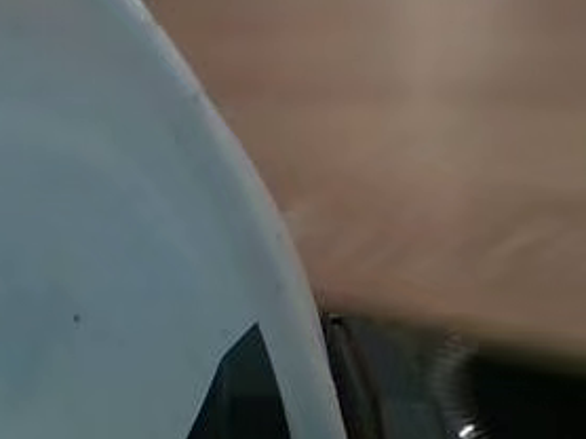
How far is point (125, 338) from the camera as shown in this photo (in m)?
0.112

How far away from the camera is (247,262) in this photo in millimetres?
66

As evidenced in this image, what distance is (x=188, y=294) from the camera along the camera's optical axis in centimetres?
10.3

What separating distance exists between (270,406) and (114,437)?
0.157ft

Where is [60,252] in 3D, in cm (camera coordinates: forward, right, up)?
(11.5, -3.2, -0.4)

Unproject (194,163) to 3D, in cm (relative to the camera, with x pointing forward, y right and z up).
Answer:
(6.7, -0.8, 0.4)

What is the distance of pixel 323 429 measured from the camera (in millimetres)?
69

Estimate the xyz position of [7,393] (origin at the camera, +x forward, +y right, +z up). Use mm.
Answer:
(127, -44, -27)

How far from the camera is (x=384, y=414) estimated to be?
7.7 centimetres

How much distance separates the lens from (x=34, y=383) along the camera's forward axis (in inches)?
4.85

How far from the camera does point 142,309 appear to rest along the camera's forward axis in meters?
0.109

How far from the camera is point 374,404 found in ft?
0.256

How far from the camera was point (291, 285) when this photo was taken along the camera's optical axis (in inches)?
2.60
